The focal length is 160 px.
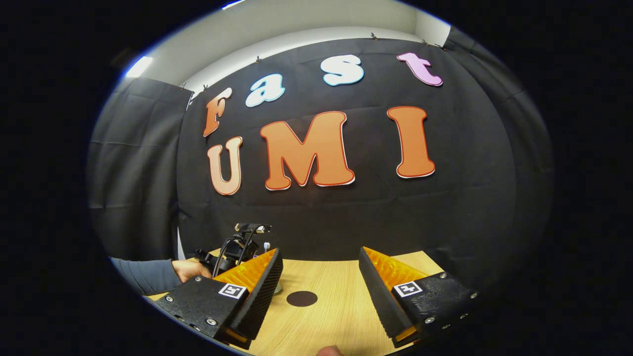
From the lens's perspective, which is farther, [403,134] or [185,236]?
[185,236]

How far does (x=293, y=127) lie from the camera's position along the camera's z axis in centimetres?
59.9

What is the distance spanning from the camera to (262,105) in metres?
0.636

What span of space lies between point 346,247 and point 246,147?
2.166 ft

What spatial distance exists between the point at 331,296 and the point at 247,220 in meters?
0.530

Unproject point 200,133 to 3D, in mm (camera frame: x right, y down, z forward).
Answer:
(-732, -437, 787)

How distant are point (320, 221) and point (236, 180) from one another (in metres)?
0.455

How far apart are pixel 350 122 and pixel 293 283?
2.319 ft

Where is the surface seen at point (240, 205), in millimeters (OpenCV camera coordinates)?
(-360, 65, 727)

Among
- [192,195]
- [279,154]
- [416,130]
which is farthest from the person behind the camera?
[192,195]

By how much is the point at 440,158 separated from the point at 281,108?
2.264ft

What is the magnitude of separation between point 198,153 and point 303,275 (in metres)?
0.958

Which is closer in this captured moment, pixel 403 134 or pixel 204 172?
pixel 403 134

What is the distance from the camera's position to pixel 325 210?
0.604 meters

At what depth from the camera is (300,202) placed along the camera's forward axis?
625 millimetres

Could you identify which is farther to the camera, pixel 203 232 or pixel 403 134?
pixel 203 232

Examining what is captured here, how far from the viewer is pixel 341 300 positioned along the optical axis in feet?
1.280

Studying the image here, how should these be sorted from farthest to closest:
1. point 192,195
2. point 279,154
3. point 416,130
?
point 192,195 > point 279,154 > point 416,130

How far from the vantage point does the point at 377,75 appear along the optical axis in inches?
18.84

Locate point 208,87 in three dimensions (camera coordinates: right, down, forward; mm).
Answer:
(-811, -913, 777)

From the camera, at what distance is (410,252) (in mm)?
566

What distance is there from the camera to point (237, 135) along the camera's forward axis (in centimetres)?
69.4

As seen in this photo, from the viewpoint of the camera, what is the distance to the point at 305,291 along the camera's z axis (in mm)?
458
